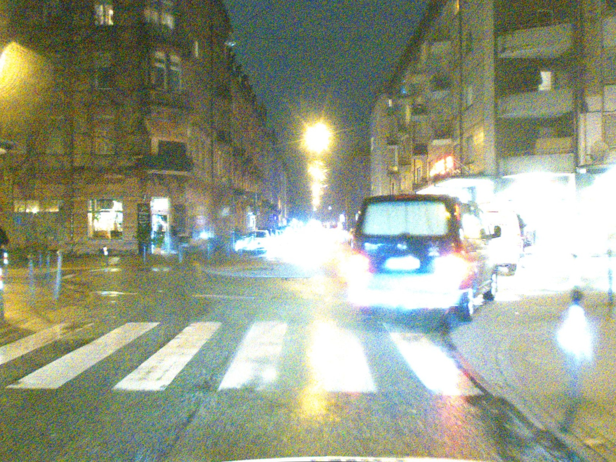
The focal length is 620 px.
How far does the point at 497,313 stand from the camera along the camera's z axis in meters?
10.4

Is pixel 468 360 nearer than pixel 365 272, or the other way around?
pixel 468 360

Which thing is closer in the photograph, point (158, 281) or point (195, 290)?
point (195, 290)

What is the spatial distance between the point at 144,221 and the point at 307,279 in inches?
810

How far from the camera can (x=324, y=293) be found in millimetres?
13656

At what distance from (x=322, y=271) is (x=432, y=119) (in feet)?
91.3

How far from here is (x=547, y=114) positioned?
94.7ft

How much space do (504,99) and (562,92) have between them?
2.50 metres

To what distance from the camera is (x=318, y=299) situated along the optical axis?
12.4m

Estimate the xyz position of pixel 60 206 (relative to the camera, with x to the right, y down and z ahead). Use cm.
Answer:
(-1382, -133, 3518)

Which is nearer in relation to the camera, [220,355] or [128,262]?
[220,355]

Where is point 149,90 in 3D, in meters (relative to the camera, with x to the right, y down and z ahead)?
(-8.78, -7.41, 34.64)

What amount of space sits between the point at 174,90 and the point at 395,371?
32214mm

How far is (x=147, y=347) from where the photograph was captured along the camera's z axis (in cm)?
763

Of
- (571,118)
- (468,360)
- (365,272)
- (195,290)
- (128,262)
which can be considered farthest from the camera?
(128,262)

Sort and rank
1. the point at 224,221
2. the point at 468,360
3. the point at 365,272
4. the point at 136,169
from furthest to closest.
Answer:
1. the point at 224,221
2. the point at 136,169
3. the point at 365,272
4. the point at 468,360

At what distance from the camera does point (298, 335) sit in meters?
8.74

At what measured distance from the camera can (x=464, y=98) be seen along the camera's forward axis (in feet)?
109

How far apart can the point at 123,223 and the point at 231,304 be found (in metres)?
24.7

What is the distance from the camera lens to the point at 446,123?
127 feet

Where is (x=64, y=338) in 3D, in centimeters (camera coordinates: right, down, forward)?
(-327, 139, 848)

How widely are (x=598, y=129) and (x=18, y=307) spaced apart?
24.5 m

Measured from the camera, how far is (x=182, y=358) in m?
7.12
